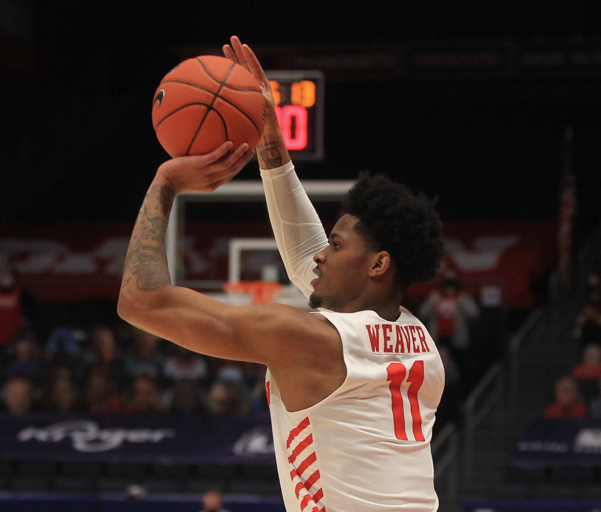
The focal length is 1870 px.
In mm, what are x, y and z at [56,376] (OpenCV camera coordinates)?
(-2773, 1364, 21250)

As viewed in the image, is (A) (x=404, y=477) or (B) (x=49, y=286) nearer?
(A) (x=404, y=477)

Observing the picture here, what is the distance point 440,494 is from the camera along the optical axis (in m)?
18.5

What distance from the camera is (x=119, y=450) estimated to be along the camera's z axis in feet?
63.7

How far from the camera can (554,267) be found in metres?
27.1

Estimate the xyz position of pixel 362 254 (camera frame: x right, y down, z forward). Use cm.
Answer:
(17, 0, 525)

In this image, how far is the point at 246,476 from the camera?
1959 centimetres

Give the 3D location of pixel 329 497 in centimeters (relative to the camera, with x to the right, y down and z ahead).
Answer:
(8, 63, 489)

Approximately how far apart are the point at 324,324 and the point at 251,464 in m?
14.7

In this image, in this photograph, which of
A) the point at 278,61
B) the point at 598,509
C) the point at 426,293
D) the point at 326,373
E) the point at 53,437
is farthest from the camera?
the point at 278,61

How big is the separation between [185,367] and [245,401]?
3.39 ft

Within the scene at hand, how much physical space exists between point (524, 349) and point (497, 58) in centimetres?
709

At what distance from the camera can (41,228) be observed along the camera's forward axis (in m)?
32.4

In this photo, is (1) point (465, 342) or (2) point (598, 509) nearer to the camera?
(2) point (598, 509)

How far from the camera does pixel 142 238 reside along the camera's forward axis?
477cm

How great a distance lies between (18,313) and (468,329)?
19.1 feet

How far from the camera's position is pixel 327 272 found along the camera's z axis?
5328 mm

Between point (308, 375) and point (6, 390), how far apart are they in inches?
669

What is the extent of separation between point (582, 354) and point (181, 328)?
1677cm

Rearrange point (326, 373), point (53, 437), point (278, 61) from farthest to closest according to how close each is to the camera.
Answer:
point (278, 61)
point (53, 437)
point (326, 373)

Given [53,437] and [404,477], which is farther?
[53,437]

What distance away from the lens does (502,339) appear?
72.2ft

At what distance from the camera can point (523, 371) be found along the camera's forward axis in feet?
75.0
